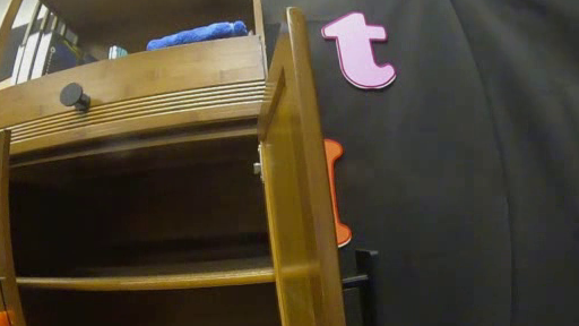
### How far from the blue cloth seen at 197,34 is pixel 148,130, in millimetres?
204 millimetres

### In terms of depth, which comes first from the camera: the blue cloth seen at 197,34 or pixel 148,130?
Pixel 148,130, I think.

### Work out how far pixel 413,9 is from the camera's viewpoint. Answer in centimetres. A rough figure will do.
It's about 99 centimetres away.

